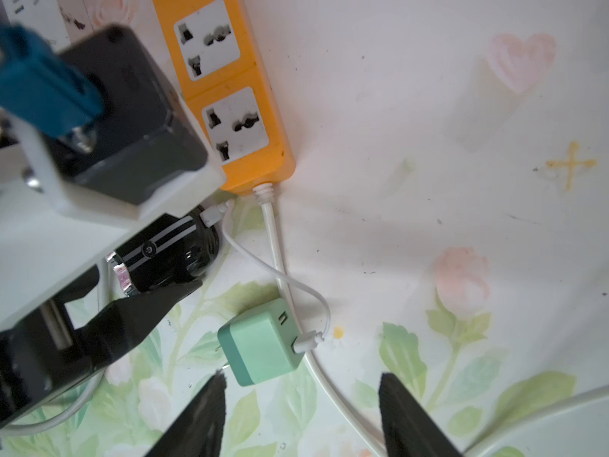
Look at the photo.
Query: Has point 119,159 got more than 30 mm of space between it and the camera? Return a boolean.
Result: true
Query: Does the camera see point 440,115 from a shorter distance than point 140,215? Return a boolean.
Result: false
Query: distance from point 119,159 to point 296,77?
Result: 141 mm
